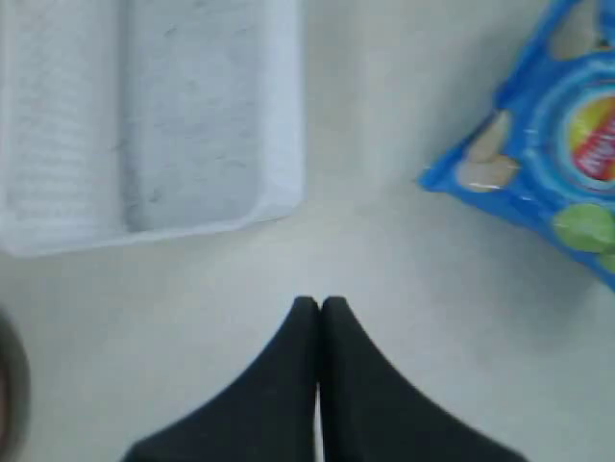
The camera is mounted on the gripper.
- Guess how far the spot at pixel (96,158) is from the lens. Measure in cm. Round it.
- 32 cm from the camera.
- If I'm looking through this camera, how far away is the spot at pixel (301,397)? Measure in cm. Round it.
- It's 7 cm away.
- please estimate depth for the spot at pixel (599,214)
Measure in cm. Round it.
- Its depth is about 22 cm.
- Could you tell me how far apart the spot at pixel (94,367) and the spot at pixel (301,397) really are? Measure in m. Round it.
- Somewhere around 0.30 m.
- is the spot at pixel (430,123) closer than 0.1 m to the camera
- no
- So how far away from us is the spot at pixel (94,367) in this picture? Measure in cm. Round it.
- Close to 32 cm.
